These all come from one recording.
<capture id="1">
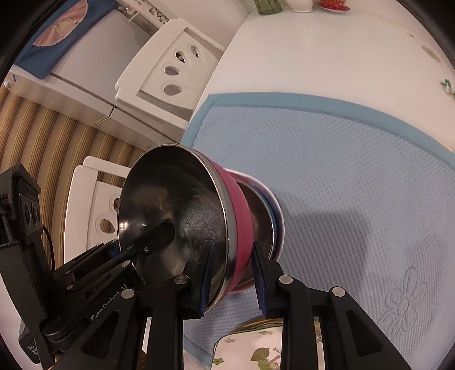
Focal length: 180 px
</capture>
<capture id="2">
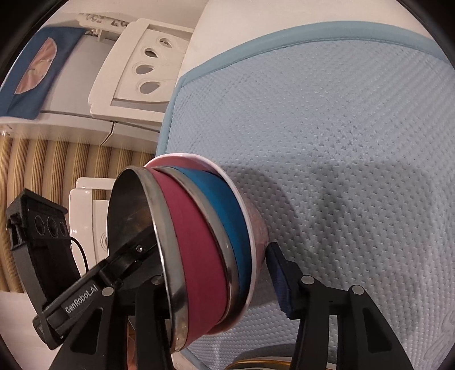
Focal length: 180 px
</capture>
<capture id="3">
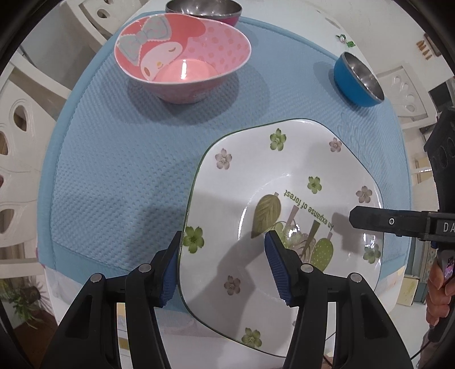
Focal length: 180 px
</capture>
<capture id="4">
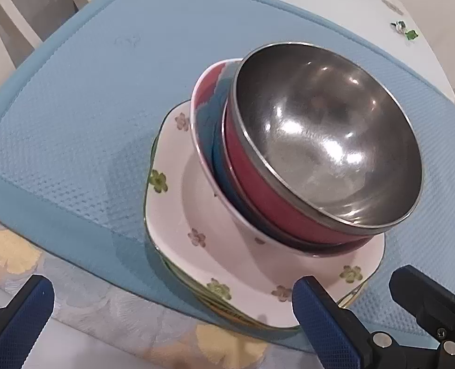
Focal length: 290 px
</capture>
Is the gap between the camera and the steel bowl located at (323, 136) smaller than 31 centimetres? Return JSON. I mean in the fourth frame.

{"result": true}

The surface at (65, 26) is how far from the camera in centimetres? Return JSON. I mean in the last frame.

{"result_cm": 30.6}

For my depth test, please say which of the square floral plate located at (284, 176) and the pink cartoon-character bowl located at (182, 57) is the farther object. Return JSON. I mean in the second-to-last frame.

{"result": "pink cartoon-character bowl"}

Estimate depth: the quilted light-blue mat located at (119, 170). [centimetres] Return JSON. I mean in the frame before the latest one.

{"result_cm": 16.3}

